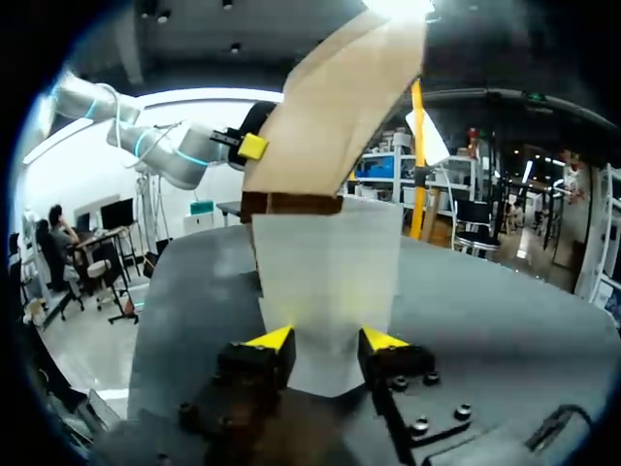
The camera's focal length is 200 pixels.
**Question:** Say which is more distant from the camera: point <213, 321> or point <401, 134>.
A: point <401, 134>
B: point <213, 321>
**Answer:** A

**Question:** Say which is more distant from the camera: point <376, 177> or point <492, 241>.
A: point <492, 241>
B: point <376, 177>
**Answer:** B

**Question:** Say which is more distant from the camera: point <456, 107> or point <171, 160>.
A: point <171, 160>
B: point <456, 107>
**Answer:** B

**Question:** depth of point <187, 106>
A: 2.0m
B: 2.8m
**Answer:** A

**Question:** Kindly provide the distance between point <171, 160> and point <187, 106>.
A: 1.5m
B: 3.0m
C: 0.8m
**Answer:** B

